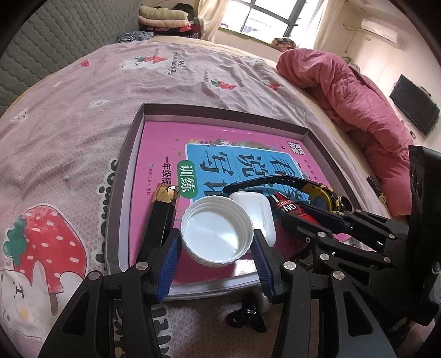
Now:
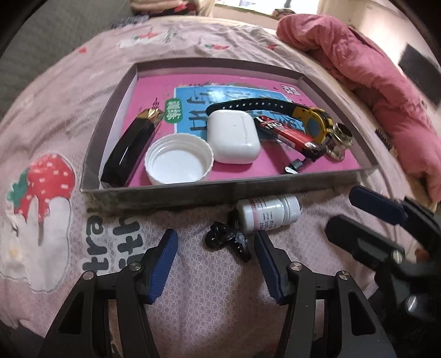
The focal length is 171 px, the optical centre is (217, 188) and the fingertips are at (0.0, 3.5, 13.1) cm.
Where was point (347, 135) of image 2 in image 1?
[348, 211]
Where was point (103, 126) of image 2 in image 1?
[116, 203]
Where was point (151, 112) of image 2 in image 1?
[171, 193]
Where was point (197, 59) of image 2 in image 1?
[208, 109]
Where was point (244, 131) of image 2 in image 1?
[264, 222]
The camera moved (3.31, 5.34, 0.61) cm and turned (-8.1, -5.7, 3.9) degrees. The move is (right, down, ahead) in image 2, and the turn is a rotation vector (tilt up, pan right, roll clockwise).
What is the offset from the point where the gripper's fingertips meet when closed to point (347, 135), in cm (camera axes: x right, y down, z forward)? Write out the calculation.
Match in image 1: (348, 211)
Lens distortion: too large to triangulate
Depth by eye ≈ 14.5 cm
Right of the camera ≈ 14.7 cm
Down from the camera ≈ -6.0 cm
Offset = (right, down, depth) − fingertips = (14.7, -6.0, 14.5) − (0.0, 3.5, 13.1) = (14.7, -9.5, 1.4) cm
Would closing now pinch that exact spot? no
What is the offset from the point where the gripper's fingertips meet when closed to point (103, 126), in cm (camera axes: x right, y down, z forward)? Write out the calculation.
Match in image 1: (116, 203)
Lens distortion: too large to triangulate
Depth by eye ≈ 11.9 cm
Right of the camera ≈ -10.1 cm
Down from the camera ≈ -5.5 cm
Offset = (right, down, depth) − fingertips = (-10.1, -5.5, 11.9) − (0.0, 3.5, 13.1) = (-10.1, -9.0, -1.2) cm
Would closing now pinch that exact spot? no
